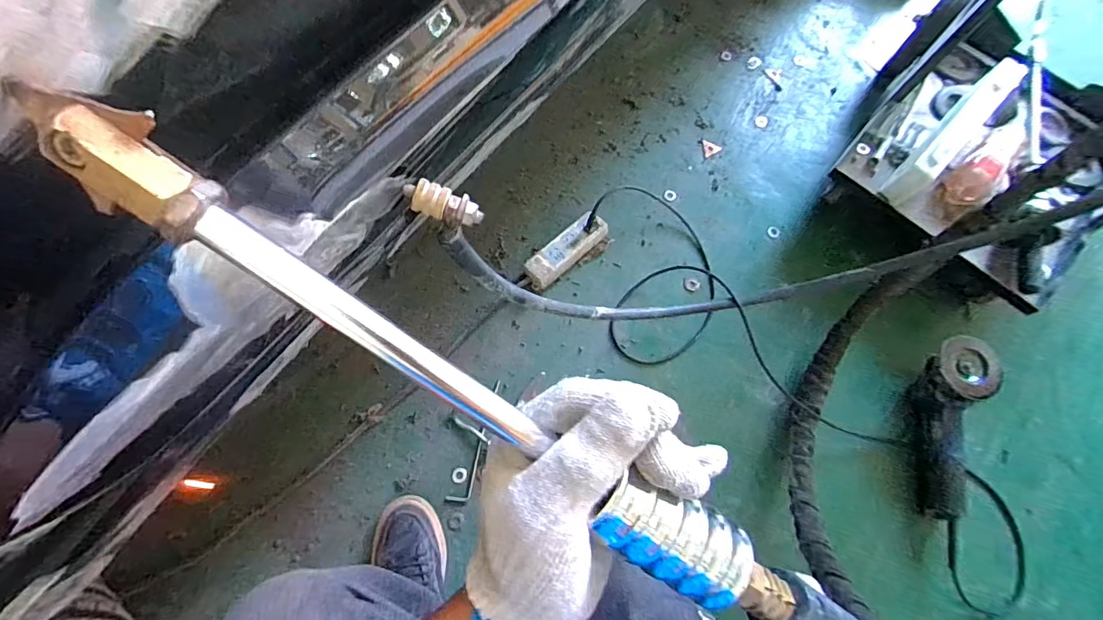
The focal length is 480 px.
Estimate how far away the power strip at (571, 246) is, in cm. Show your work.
Edge pixels: (529, 280), (602, 218)
Real size ≈ 17.8 cm
Apparent size = √((602 - 529)² + (280 - 218)²) = 96 px
Depth = focal length · real size / apparent size = 480 · 17.8 / 96 = 89.0 cm
